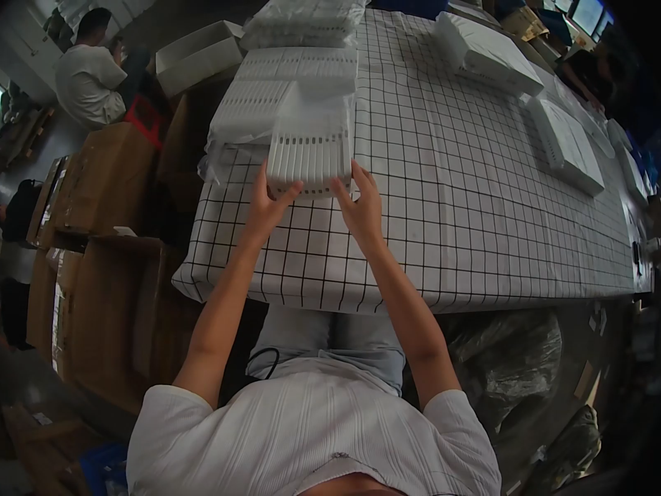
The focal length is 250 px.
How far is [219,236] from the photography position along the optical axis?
485mm

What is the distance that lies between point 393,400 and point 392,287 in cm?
16.5

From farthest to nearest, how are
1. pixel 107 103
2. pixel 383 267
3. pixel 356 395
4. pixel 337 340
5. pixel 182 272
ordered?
1. pixel 107 103
2. pixel 337 340
3. pixel 182 272
4. pixel 383 267
5. pixel 356 395

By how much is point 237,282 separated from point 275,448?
0.267m

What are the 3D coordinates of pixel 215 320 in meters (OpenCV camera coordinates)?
(-0.178, 0.114, 0.357)

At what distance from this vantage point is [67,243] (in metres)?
0.565

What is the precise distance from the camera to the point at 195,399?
226 millimetres

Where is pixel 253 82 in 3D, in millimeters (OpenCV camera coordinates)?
(-173, -403, 498)

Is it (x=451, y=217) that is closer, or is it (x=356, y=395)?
(x=356, y=395)

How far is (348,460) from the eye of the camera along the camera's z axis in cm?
17.1

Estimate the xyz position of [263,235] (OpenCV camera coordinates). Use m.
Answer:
(-0.107, -0.021, 0.396)

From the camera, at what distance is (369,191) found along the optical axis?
1.237 ft

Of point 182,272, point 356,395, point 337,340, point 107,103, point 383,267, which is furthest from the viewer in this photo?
point 107,103

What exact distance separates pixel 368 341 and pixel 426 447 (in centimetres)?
32.2

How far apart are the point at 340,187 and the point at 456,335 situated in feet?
1.601

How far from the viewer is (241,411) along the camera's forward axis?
21.3 centimetres

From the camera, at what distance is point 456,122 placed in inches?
22.55

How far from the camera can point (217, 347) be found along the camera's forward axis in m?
0.344

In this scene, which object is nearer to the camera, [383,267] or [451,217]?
[383,267]

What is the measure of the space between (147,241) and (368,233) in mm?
621

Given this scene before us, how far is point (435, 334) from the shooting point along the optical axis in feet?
1.165

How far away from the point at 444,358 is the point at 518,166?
56.9cm

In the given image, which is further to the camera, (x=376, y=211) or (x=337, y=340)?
(x=337, y=340)
